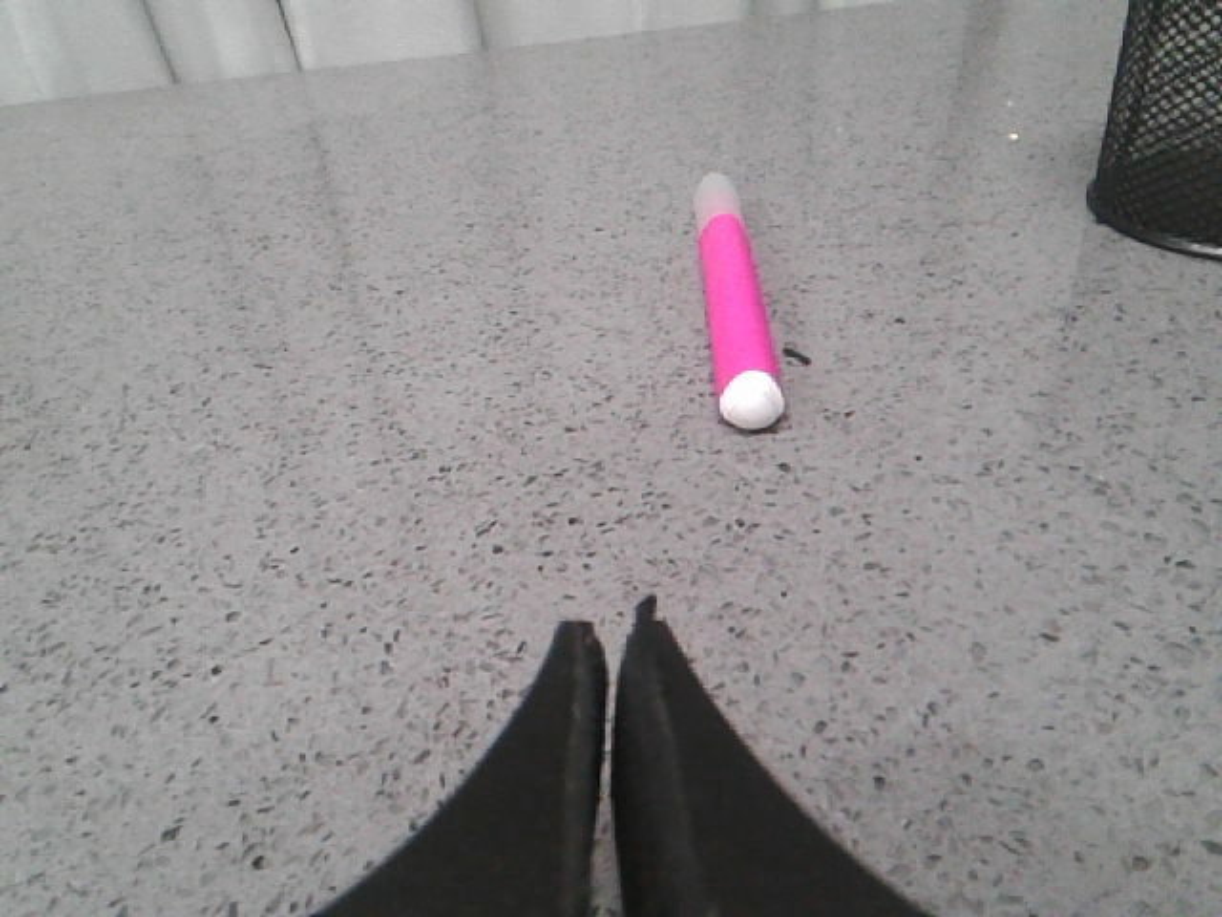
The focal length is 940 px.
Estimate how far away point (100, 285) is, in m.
0.348
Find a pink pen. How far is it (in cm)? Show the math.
Position in the image: (736, 302)
Edges: (706, 308), (762, 297)
Size in the image = sqrt((762 - 706)**2 + (308 - 297)**2) = 57 px
Real size ~ 1.6 cm
Depth = focal length * real size / size in the image = 940 * 1.6 / 57 = 26.4 cm
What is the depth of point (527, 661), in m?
0.178
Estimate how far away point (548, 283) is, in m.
0.309
